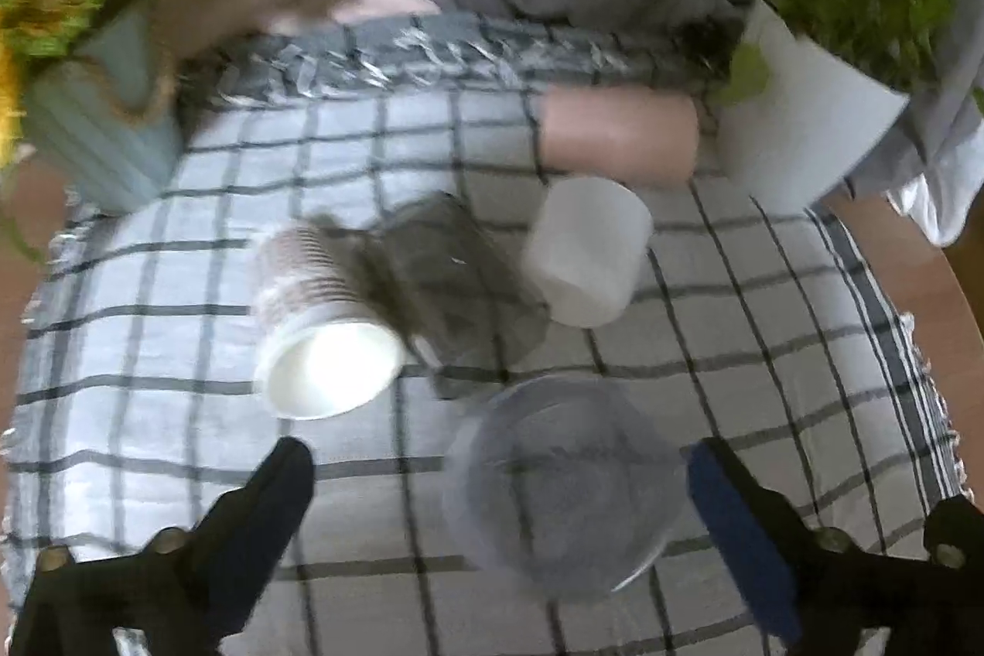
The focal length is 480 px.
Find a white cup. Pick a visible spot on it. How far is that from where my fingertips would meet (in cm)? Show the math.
Where the fingertips would meet: pixel (499, 431), depth ~ 13.1 cm
White cup: pixel (589, 236), depth ~ 23.9 cm
Forward = object depth - fingertip depth = 23.9 - 13.1 = 10.8 cm
Right of the fingertips ~ 4.6 cm
Down from the fingertips ~ -7.2 cm
Distance = sqrt(forward**2 + right**2 + down**2) = sqrt(10.8**2 + 4.6**2 + (-7.2)**2) = 13.8 cm
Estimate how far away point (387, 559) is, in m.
0.204
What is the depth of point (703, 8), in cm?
38.6
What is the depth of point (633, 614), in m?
0.196
